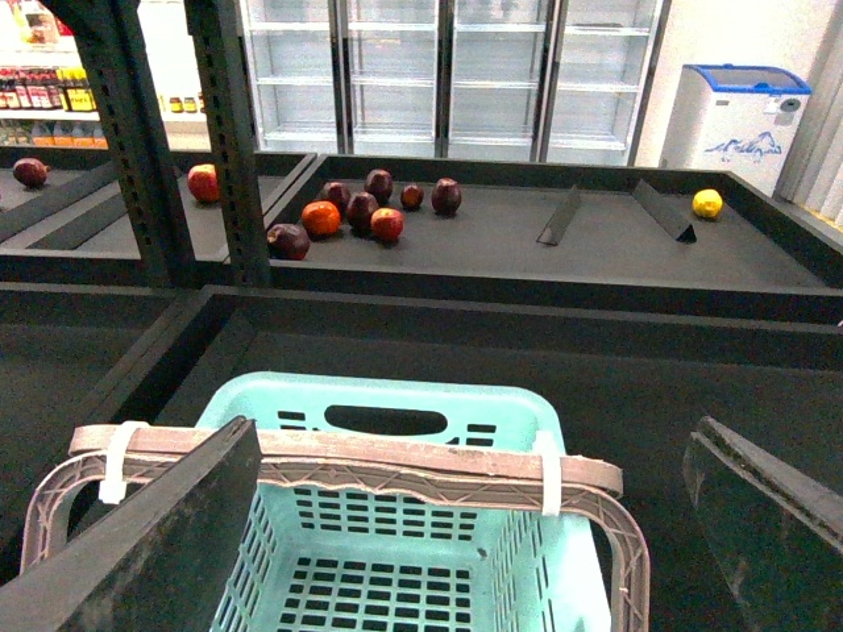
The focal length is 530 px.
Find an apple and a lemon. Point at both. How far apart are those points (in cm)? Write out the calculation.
Apple: at (387, 223), depth ≈ 119.9 cm
Lemon: at (706, 200), depth ≈ 135.0 cm
Offset across the image ≈ 81.9 cm
Depth offset = 135.0 - 119.9 = 15.1 cm
Straight-line distance = sqrt(offset across the image^2 + depth offset^2) = sqrt(81.9^2 + 15.1^2) = 83.3 cm
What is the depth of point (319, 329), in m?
0.858
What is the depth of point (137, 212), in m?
0.806
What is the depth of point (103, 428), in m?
0.272
